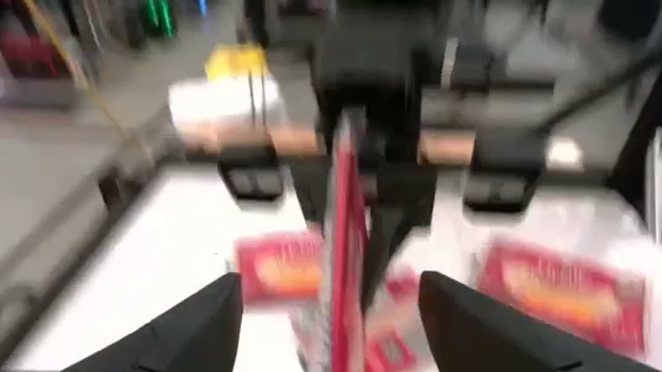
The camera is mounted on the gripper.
**Which side of the fingers is the red popcorn bag near <574, 294> on, and how far over (cm)?**
Around 28.0 cm right.

**How far in front of the tool tip does the red popcorn bag near <574, 294> sit along the gripper's axis, ignoring sideways offset (cm)?**
It's 27.4 cm.

**In the tool frame, what's the up-or-down component of the offset to the red popcorn bag near <574, 294> from the tool axis (cm)?**
Offset is 15.8 cm down.

